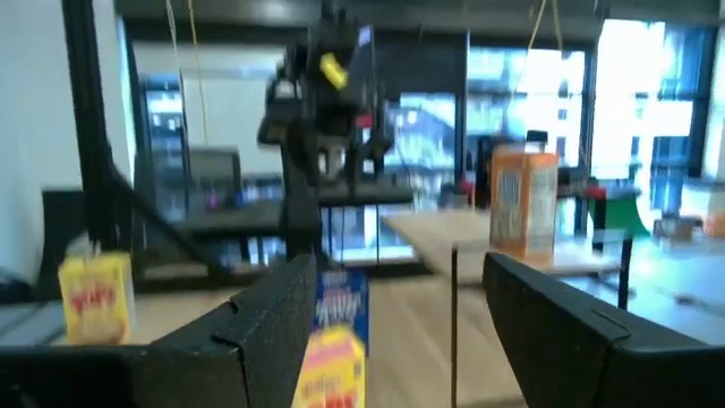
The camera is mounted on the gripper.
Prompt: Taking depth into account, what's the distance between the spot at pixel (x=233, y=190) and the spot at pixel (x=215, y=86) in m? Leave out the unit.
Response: 1.99

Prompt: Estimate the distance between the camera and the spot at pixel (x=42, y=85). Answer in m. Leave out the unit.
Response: 2.87

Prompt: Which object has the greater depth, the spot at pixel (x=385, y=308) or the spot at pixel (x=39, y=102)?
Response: spot at pixel (x=39, y=102)

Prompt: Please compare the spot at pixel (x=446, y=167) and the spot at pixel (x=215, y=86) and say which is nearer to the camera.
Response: spot at pixel (x=215, y=86)

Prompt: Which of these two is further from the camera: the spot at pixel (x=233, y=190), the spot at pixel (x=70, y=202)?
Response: spot at pixel (x=70, y=202)

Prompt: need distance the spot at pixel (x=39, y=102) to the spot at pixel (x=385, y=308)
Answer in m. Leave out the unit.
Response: 3.60

